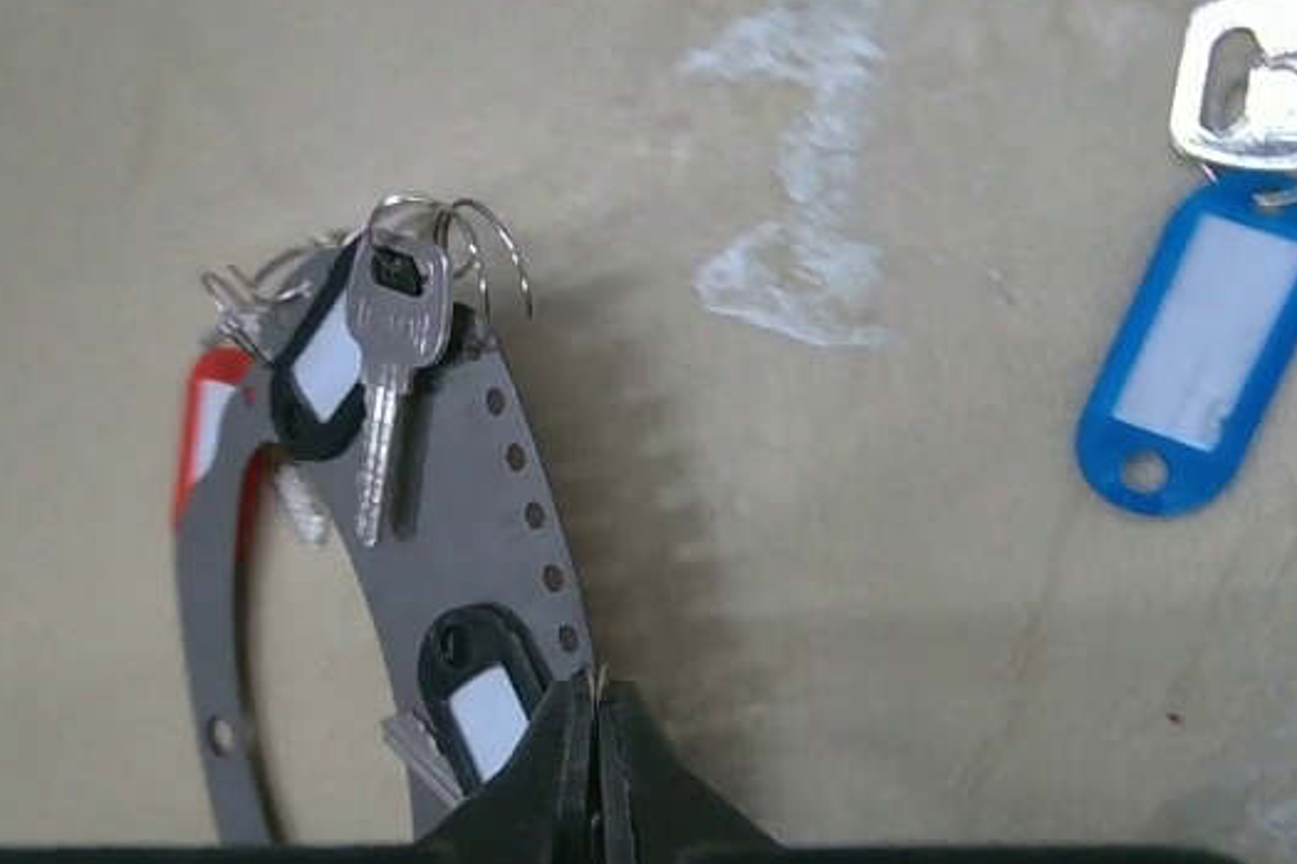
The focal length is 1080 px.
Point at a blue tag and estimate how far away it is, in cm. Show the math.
Position in the image: (1243, 258)
Edge pixels: (1128, 307), (1281, 379)
Size in pixels = √((1281 - 1128)² + (379 - 307)²) = 169 px
True size ≈ 2.2 cm
Distance = focal length · true size / size in pixels = 1080 · 2.2 / 169 = 14.1 cm
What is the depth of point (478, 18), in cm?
19.8
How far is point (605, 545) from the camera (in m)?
0.19
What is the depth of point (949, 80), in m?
0.16
